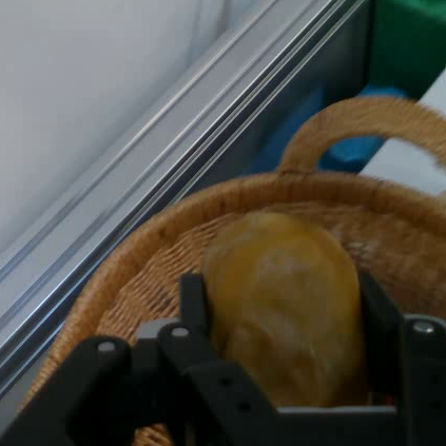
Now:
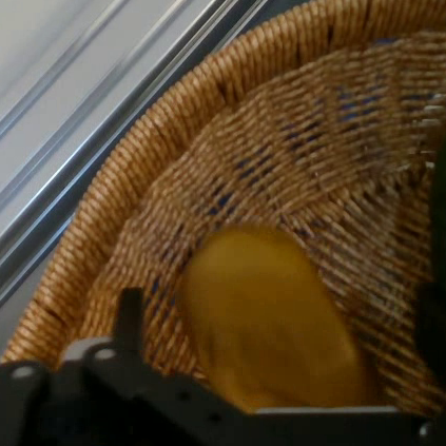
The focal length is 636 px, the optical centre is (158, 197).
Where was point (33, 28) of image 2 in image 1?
[41, 186]
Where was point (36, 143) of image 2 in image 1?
[41, 266]
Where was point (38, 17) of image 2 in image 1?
[45, 178]
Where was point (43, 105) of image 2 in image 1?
[47, 239]
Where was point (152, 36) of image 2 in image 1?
[123, 192]
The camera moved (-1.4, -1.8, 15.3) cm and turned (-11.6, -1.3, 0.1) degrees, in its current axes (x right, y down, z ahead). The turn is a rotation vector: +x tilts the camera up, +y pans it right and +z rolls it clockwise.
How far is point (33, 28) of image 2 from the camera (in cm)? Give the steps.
Match in image 1: (41, 186)
Lens distortion: small
Corrected for the turn = (41, 186) rotated by (11.6, 1.3, -0.1) degrees = (53, 55)
Shift in y = 55 - 28 = 27 px
Pixels from centre = 55 - 197 = -142 px
Depth = (focal length * move down - pixels from centre * move ahead) / shift = (636 * (-1.8) - (-142) * 15.3) / 27 = (-1144.8 - (-2172.6)) / 27 = 1027.8 / 27 = 38.1 cm
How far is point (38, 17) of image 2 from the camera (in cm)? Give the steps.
Match in image 1: (45, 178)
Lens distortion: small
Corrected for the turn = (45, 178) rotated by (11.6, 1.3, -0.1) degrees = (57, 47)
Shift in y = 47 - 17 = 30 px
Pixels from centre = 47 - 197 = -150 px
Depth = (focal length * move down - pixels from centre * move ahead) / shift = (636 * (-1.8) - (-150) * 15.3) / 30 = (-1144.8 - (-2295)) / 30 = 1150.2 / 30 = 38.3 cm
